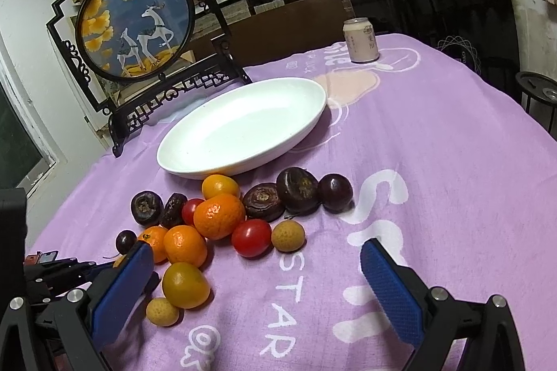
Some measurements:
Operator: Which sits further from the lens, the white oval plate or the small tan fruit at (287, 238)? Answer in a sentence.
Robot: Given the small tan fruit at (287, 238) and the white oval plate, the farther one from the lens is the white oval plate.
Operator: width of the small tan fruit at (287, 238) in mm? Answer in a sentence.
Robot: The breadth of the small tan fruit at (287, 238) is about 25 millimetres.
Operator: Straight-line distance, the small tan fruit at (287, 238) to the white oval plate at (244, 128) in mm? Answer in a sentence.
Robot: The real-world distance between the small tan fruit at (287, 238) and the white oval plate at (244, 128) is approximately 235 millimetres.
